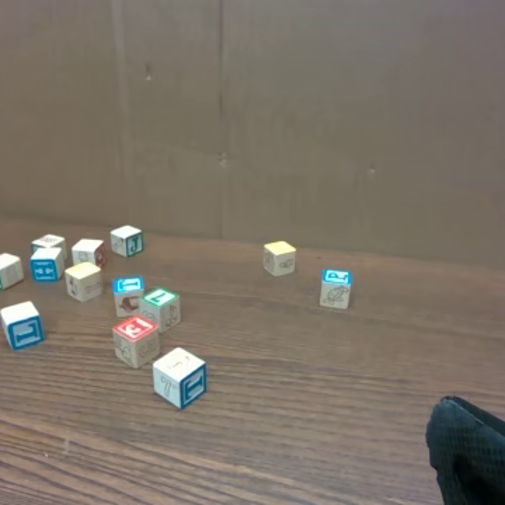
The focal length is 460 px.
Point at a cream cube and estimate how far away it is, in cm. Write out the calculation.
Pixel: (178, 378)
Edge pixels: (156, 361), (204, 393)
Size in pixels = sqrt((204 - 156)^2 + (393 - 361)^2) = 58 px
Actual size: about 4.6 cm
Depth = focal length * actual size / size in pixels = 460 * 4.6 / 58 = 36.5 cm
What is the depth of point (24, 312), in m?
0.43
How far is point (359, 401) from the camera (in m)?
0.36
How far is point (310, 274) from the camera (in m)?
0.55
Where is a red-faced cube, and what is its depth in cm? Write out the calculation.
Pixel: (135, 337)
Edge pixels: (133, 316), (140, 368)
Size in pixels = sqrt((140 - 133)^2 + (368 - 316)^2) = 52 px
Actual size: about 4.5 cm
Depth = focal length * actual size / size in pixels = 460 * 4.5 / 52 = 39.8 cm
